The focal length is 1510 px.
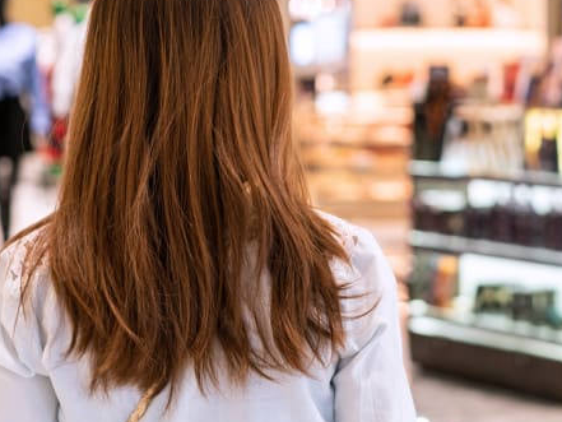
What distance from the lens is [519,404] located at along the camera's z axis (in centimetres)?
640

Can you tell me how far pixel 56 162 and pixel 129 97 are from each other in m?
9.82

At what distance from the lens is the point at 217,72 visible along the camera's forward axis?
4.66 ft

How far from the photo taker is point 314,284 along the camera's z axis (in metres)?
1.43

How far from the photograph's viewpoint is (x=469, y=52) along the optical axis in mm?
11638

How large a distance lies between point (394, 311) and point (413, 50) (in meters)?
10.3

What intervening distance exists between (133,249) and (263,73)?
21 cm

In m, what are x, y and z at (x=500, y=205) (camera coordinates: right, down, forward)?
(0.97, -0.02, 6.63)

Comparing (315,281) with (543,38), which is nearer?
(315,281)

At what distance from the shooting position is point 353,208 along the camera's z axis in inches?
443

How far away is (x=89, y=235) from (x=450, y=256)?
5585 mm

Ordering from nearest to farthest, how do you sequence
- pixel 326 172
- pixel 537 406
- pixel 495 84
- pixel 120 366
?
1. pixel 120 366
2. pixel 537 406
3. pixel 495 84
4. pixel 326 172

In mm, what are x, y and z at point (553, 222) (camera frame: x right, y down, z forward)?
(1143, 48, 6303)

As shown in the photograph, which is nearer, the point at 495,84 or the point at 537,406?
the point at 537,406

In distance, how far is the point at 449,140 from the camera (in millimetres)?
7022

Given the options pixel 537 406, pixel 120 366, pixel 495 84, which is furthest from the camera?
pixel 495 84

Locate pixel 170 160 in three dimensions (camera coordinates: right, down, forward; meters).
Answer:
(-0.10, -0.05, 1.42)

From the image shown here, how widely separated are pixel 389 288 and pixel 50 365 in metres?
0.33

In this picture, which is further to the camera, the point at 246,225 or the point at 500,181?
the point at 500,181

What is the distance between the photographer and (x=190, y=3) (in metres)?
1.41

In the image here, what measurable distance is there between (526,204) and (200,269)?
517cm

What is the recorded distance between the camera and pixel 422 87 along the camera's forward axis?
285 inches

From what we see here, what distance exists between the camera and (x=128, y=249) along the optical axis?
1410 millimetres
